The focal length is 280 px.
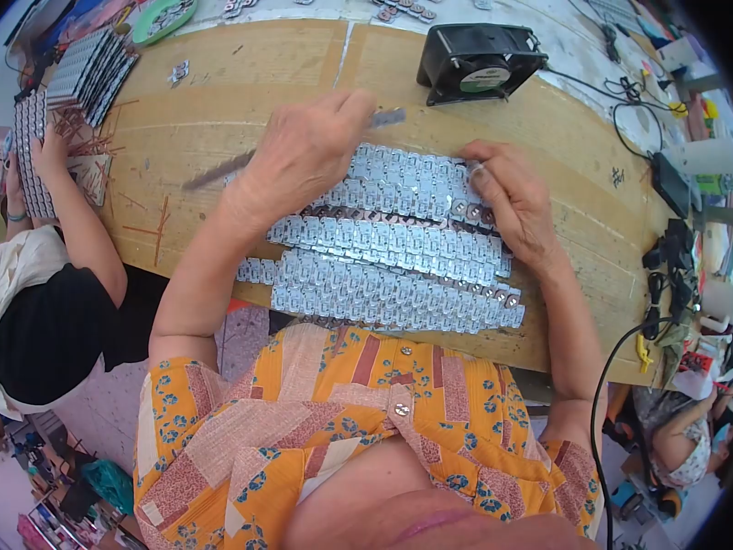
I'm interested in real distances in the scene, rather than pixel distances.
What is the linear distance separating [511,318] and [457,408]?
147 mm

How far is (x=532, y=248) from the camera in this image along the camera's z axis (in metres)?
0.239

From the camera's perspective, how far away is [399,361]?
0.946 ft

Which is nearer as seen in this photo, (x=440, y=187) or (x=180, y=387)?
(x=180, y=387)

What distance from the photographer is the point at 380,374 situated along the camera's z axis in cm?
26.2

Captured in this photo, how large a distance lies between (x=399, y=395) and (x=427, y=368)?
0.209 feet

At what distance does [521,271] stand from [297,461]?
0.317 meters

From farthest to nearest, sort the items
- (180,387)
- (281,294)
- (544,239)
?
(281,294) > (544,239) > (180,387)

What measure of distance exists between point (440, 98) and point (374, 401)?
0.322 m

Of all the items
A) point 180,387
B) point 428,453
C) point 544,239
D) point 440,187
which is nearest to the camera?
point 428,453

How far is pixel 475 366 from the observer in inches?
11.49

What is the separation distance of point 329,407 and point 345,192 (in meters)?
0.207

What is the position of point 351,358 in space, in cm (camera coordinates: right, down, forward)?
(-1.4, 8.0, 26.5)

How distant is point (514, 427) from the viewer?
0.212 m

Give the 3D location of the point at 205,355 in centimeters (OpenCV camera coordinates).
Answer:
(-19.5, 9.7, 29.4)

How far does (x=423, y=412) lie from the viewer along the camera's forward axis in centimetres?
22.0

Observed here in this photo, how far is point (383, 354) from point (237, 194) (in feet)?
0.693

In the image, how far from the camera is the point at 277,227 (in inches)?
11.05

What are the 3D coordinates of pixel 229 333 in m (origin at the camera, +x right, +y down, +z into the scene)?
(-0.617, 0.261, 1.154)

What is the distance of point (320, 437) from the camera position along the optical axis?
0.187 meters

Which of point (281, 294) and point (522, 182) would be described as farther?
point (281, 294)

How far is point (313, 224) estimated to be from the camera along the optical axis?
0.928 ft
